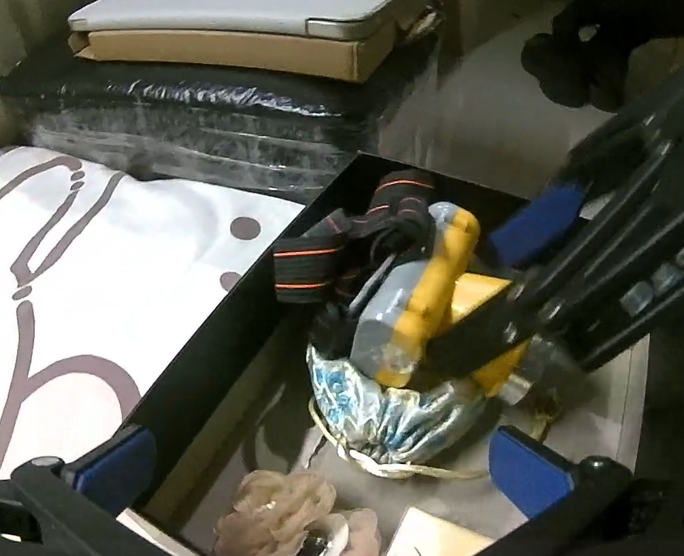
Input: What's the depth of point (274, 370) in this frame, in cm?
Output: 23.0 centimetres, roughly.
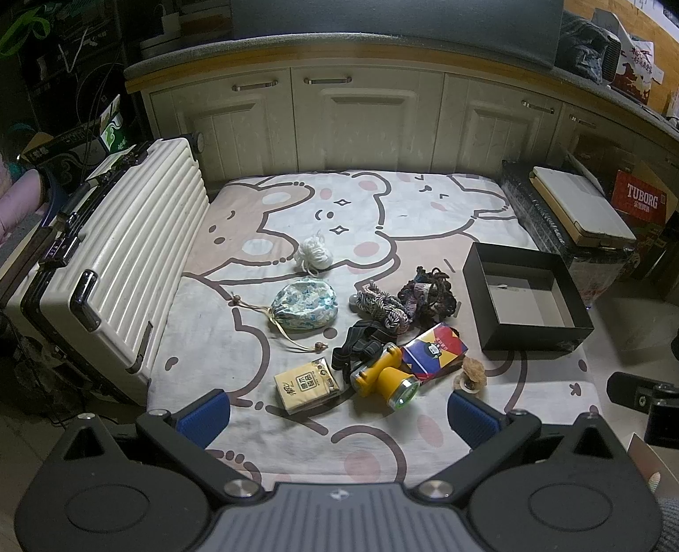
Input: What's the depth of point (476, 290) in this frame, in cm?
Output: 51.3 centimetres, roughly.
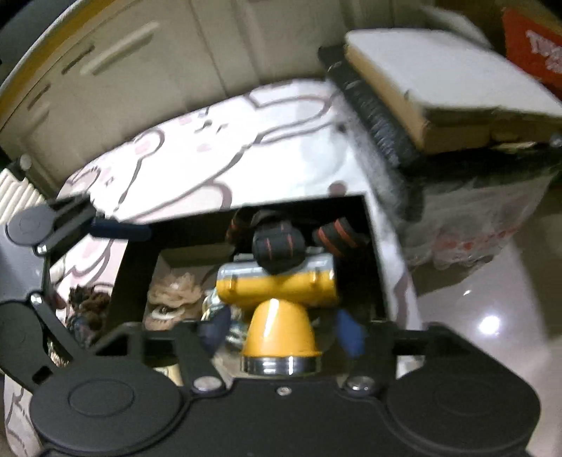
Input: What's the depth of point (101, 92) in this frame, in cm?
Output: 39.3 centimetres, roughly.
